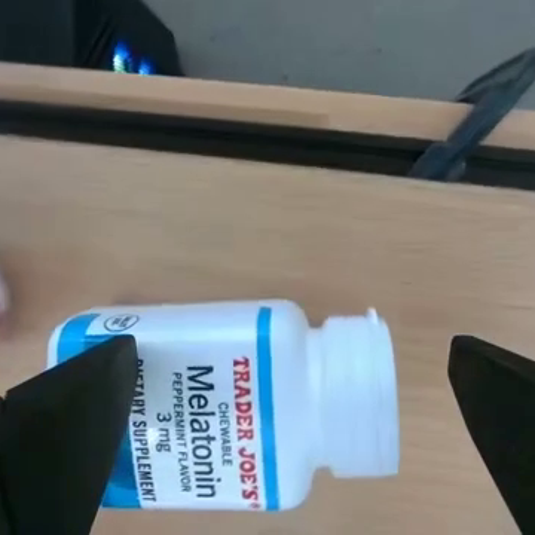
| object length the white cap near (354, 342) | 0.040 meters |
| estimated width of the white cap near (354, 342) | 0.018 meters |
| the white cap near (354, 342) range from camera | 0.117 meters |
| the toppled white bottle near (265, 406) depth | 0.113 meters |
